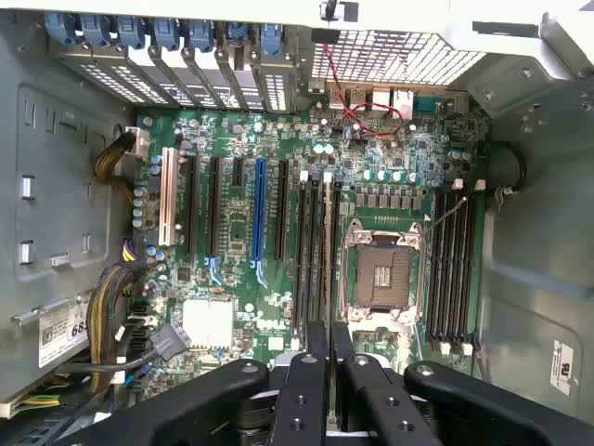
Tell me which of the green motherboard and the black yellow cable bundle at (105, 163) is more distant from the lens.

The farther one is the green motherboard.

